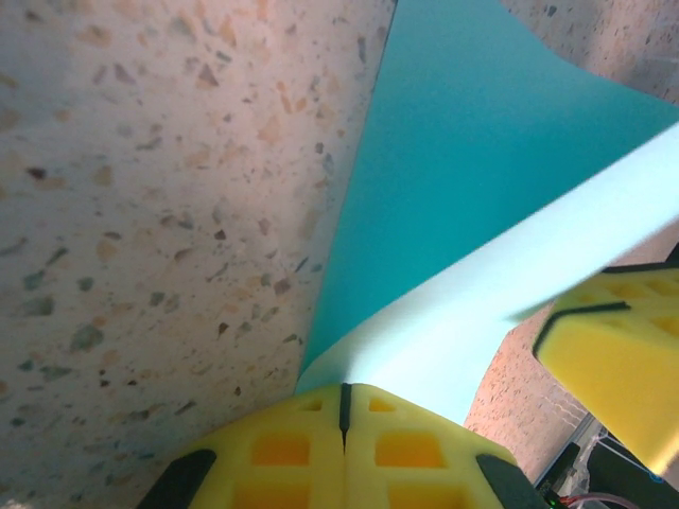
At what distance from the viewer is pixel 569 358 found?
109 millimetres

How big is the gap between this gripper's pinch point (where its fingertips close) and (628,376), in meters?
0.070

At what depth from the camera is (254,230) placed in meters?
0.061

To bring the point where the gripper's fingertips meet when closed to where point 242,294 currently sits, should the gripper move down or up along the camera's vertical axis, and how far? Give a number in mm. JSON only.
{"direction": "up", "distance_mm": 28}

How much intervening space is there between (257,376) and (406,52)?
0.061 metres

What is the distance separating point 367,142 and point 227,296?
0.110 ft

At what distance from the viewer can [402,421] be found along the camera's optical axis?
0.071m

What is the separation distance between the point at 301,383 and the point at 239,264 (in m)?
0.033

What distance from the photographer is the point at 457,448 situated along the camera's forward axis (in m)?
0.063

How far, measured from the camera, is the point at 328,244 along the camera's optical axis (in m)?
0.073

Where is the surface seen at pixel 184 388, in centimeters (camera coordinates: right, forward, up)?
(-2.4, 6.4, -2.1)

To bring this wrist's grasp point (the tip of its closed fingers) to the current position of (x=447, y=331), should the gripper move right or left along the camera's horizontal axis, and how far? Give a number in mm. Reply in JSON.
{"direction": "right", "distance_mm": 30}

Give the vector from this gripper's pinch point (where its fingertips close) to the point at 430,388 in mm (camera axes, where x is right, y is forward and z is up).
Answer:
(27, 36, -8)

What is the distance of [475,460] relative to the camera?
0.059 m

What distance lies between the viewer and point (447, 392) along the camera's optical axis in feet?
0.461

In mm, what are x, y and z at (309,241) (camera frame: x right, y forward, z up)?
(-5, 70, 2)

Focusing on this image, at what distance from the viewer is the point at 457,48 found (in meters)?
0.075

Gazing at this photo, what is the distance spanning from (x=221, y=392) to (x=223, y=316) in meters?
0.015

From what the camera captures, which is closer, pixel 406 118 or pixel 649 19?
pixel 406 118

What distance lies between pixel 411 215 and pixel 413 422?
0.040 m

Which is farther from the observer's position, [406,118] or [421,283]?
[421,283]

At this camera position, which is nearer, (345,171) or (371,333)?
(345,171)

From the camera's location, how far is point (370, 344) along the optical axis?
94mm

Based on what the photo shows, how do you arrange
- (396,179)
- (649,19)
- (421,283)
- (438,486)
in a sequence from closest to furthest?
(438,486)
(396,179)
(421,283)
(649,19)

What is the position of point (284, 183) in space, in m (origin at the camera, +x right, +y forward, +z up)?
(-0.008, 0.062, 0.010)

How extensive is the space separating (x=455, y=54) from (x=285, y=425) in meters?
0.073

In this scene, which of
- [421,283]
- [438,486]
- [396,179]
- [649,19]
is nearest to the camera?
[438,486]
